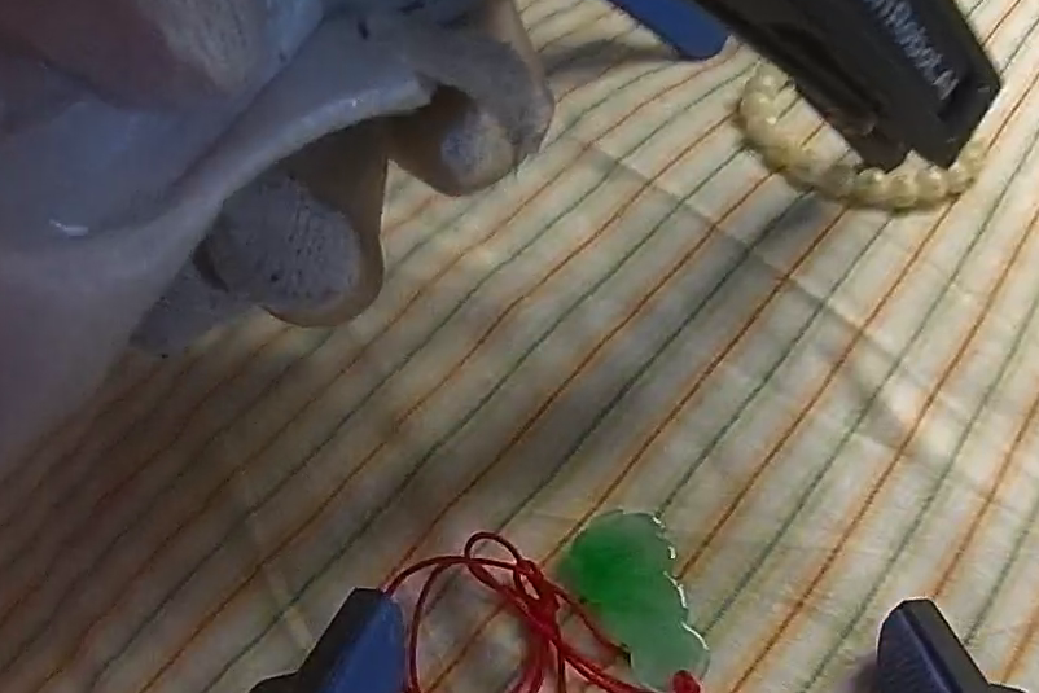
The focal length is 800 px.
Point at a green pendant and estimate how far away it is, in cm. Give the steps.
Location: (635, 590)
Opposite edges: (587, 522), (698, 674)
Size in the image = √((698 - 587)² + (674 - 522)²) = 188 px
Physical size ≈ 3.1 cm
Depth = focal length × physical size / size in the image = 800 × 3.1 / 188 = 13.2 cm
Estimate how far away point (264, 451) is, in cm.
14.0
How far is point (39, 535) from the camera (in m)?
0.130
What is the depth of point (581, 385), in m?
0.146
